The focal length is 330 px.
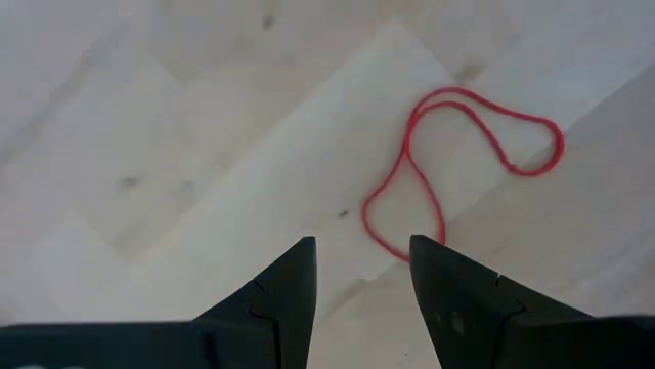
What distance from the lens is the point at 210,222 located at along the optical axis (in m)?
0.189

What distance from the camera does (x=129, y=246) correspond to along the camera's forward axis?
7.69 inches

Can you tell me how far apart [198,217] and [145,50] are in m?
0.095

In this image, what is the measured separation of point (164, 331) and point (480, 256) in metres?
0.175

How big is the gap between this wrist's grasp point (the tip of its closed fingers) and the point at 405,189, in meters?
0.075

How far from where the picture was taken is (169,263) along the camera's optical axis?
19.5 centimetres

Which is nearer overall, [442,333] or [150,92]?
[442,333]

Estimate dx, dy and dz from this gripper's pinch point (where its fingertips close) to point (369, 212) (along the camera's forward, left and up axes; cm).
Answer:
(7.0, -1.1, 0.6)

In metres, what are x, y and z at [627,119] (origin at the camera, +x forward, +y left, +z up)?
(0.160, -0.146, 0.034)

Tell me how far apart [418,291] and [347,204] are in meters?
0.087

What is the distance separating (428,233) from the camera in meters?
0.178

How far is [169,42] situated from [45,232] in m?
0.138

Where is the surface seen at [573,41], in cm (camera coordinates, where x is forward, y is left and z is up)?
(15.8, -11.7, 7.1)

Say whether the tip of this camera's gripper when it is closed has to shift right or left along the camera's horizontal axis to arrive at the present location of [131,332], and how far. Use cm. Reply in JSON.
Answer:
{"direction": "left", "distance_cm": 3.1}

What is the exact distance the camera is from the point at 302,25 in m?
0.168

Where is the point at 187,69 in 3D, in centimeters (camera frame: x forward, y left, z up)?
(17.7, 7.6, 6.4)

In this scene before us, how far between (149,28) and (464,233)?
0.657ft

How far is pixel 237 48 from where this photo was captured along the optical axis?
6.81 inches

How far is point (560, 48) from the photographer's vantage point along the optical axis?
0.159m

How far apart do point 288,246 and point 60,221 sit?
13.9 centimetres

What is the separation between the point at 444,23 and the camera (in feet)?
0.532

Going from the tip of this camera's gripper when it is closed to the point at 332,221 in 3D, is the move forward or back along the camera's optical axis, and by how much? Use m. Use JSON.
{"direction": "forward", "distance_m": 0.072}

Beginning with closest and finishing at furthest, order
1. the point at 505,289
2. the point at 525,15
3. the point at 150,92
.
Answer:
the point at 505,289 < the point at 525,15 < the point at 150,92

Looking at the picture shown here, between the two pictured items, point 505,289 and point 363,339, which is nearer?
point 505,289

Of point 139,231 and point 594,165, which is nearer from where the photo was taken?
point 594,165

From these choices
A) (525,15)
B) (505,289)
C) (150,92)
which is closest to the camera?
(505,289)

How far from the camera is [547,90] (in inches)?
6.38
